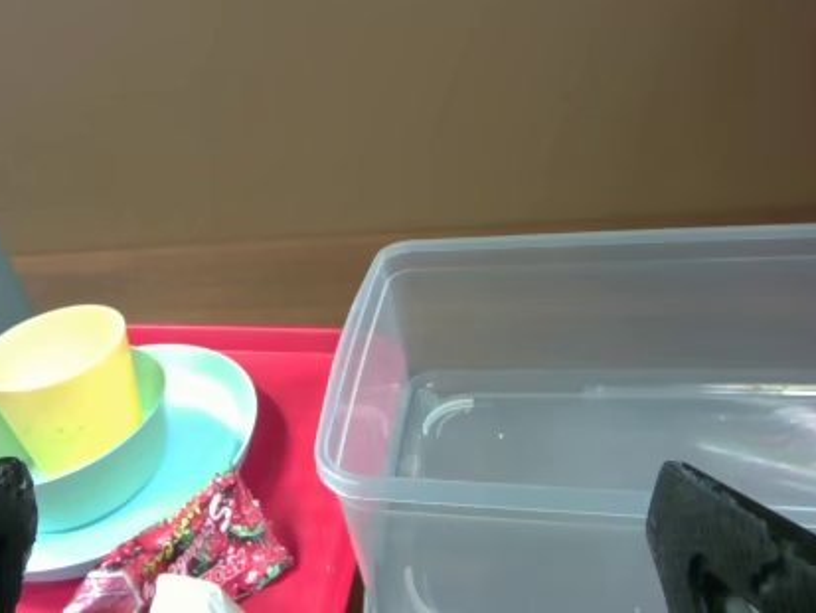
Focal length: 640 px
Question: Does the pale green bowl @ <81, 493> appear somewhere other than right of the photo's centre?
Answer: yes

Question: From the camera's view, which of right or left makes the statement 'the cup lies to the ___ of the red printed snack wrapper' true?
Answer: left

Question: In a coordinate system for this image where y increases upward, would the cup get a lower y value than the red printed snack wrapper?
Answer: no

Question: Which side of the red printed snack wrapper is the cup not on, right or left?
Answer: right

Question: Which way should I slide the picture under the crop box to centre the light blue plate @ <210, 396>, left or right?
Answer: right

